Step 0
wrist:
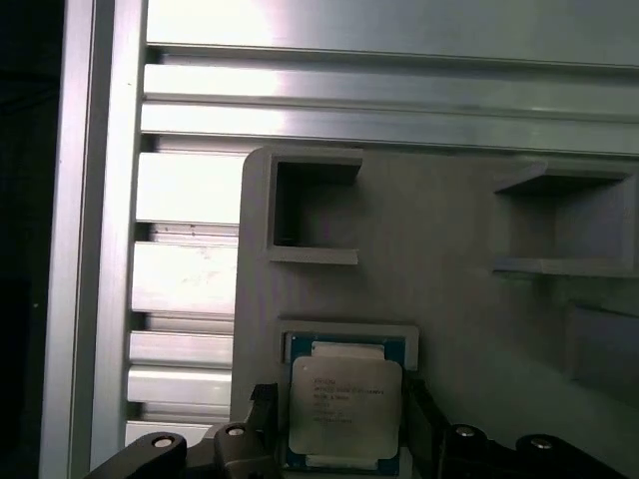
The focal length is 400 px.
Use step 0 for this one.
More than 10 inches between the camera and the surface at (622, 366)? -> No.
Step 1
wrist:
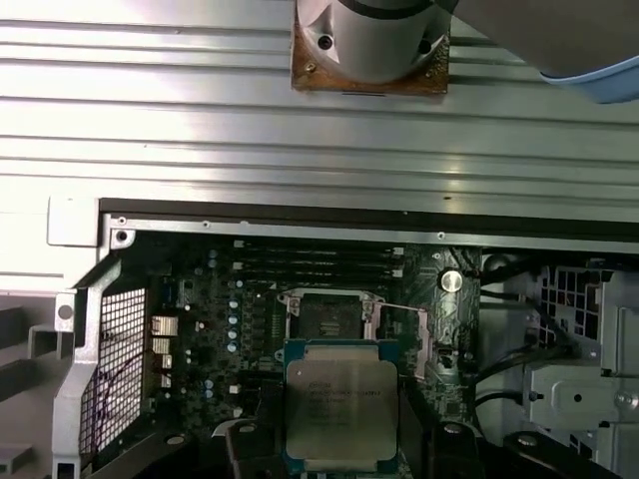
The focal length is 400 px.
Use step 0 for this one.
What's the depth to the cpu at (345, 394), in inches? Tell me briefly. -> I'd say 6.0 inches.
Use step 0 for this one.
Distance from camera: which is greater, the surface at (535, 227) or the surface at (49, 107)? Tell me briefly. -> I'd go with the surface at (49, 107).
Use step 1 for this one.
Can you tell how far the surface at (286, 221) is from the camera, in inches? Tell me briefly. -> Estimated at 9.1 inches.
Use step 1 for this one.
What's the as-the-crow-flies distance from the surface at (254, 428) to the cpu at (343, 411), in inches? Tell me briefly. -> Straight line: 2.0 inches.
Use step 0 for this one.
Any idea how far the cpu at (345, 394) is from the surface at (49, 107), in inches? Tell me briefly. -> The distance is about 46.2 inches.
